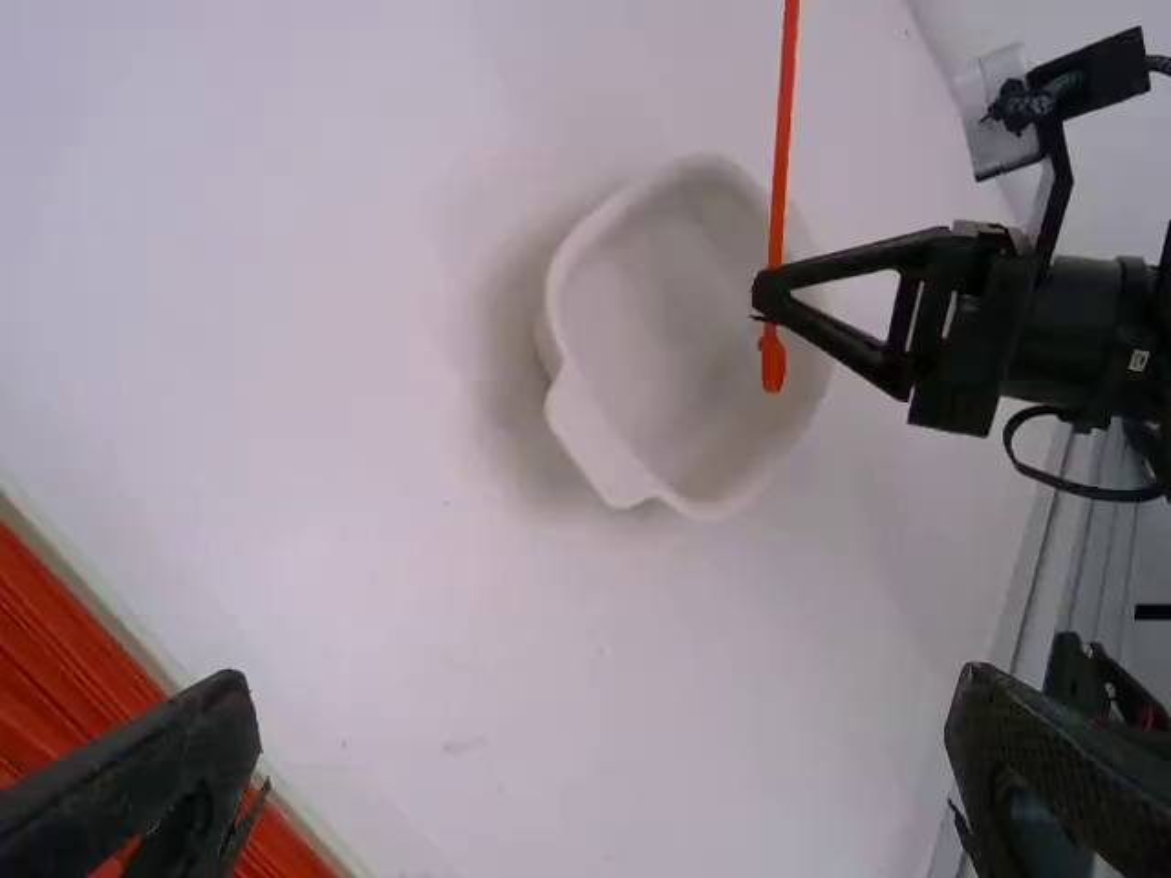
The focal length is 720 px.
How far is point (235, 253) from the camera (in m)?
0.248
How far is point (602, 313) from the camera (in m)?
0.350
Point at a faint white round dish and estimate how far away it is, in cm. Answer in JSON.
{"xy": [661, 412], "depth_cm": 36.1}
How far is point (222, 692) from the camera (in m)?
0.086
